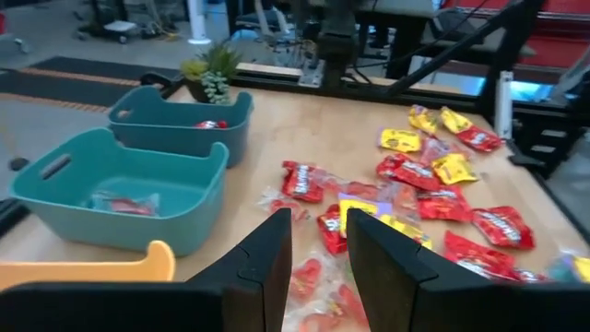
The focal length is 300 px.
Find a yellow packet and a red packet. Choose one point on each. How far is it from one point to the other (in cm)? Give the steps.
Yellow packet: at (400, 141), depth ≈ 56.3 cm
Red packet: at (499, 221), depth ≈ 39.9 cm
Difference across the image ≈ 14.5 cm
Depth difference = 56.3 − 39.9 = 16.4 cm
Straight-line distance = √(difference across the image² + depth difference²) = √(14.5² + 16.4²) = 21.9 cm
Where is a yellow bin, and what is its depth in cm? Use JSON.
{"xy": [154, 268], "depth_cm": 26.5}
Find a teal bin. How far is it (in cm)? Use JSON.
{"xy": [90, 166], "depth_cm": 39.7}
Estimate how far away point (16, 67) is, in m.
2.996
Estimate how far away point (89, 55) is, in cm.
339.4
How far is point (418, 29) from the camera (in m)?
1.053
